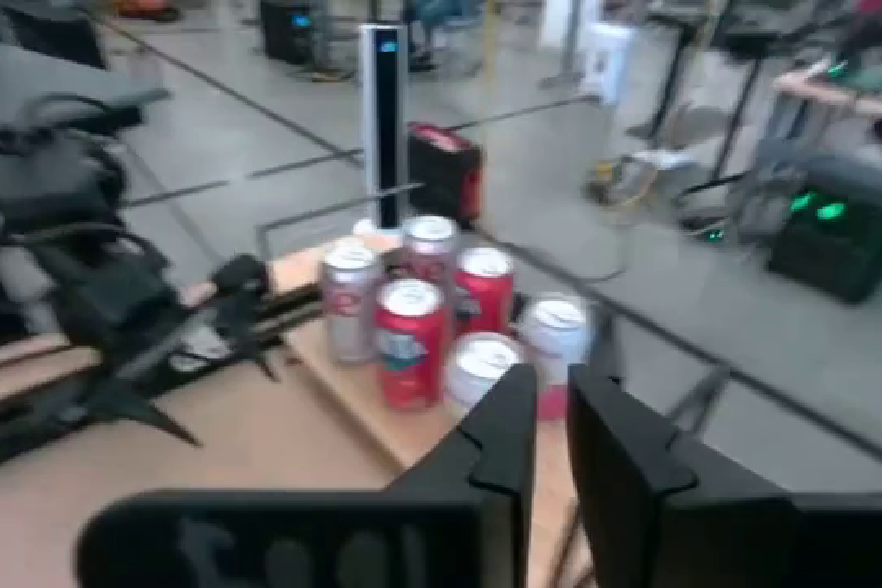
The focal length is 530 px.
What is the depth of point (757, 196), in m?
3.10
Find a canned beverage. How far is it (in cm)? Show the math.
Location: (414, 329)
Endpoints: (413, 280), (413, 407)
Size in the image = 407 - 280 = 127 px
Real size ≈ 12.2 cm
Depth = focal length × real size / size in the image = 530 × 12.2 / 127 = 50.9 cm
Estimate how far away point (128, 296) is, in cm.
39.1
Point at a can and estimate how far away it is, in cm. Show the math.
Location: (485, 263)
Endpoints: (456, 289), (513, 289)
Size in the image = 513 - 456 = 57 px
Real size ≈ 5.8 cm
Depth = focal length × real size / size in the image = 530 × 5.8 / 57 = 53.9 cm
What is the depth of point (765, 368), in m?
2.09
